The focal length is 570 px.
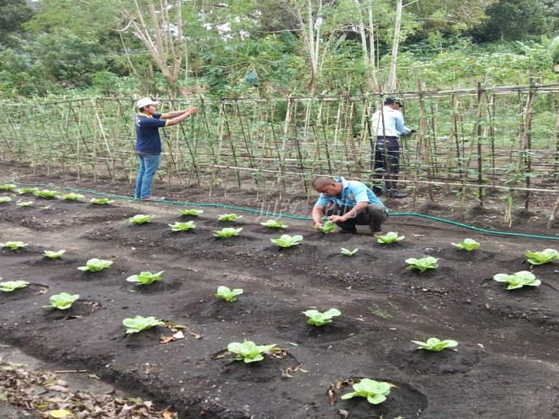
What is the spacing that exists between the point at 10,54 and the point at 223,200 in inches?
737

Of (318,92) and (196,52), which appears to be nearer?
(318,92)

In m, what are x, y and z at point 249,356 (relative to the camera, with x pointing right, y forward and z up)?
(-0.16, 3.14, -0.81)

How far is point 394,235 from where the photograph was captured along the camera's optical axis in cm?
523

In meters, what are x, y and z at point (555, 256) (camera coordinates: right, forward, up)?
(2.17, 4.38, -0.37)

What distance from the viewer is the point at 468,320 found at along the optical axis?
12.8 feet

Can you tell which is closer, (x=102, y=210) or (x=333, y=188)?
(x=333, y=188)

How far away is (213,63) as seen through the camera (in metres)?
19.2

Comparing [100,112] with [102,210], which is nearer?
[102,210]

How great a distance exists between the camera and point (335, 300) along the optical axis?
14.0 ft

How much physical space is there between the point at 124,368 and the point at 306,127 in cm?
499

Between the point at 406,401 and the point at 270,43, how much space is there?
55.2ft

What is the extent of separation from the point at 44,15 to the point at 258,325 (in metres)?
15.5

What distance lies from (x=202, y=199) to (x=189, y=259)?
3.04m

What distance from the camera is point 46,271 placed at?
5264 millimetres

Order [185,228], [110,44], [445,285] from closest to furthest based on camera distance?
[445,285]
[185,228]
[110,44]

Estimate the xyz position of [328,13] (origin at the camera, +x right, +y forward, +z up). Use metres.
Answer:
(1.28, 14.60, 5.04)

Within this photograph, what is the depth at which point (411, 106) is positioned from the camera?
10.8 m

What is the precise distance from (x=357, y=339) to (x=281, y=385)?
67 cm

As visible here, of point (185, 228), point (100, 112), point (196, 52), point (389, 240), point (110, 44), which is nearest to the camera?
point (389, 240)

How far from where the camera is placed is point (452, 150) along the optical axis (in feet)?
25.0

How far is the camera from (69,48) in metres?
22.0

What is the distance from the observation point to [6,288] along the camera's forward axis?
4.60 meters
